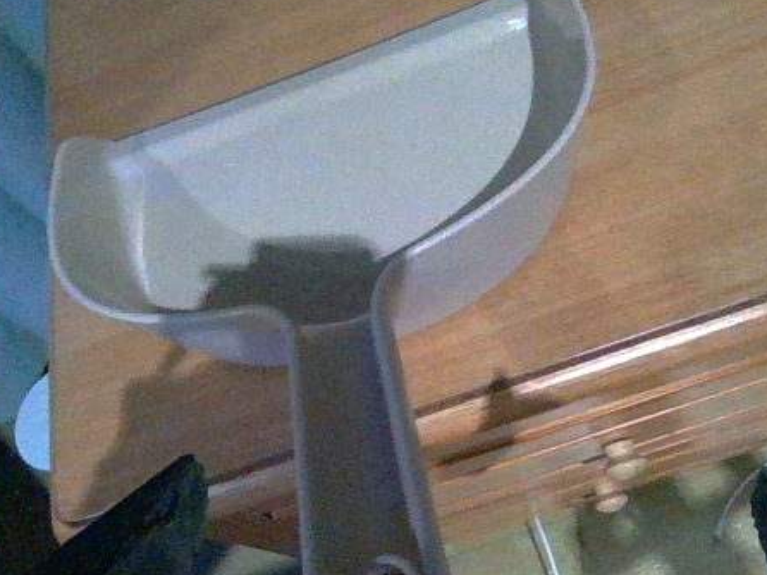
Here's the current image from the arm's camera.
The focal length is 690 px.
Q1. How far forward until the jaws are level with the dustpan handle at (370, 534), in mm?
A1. roughly 39 mm

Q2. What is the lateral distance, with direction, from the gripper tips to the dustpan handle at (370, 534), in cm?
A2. left by 2.0 cm

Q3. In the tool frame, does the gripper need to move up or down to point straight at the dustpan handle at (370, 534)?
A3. down

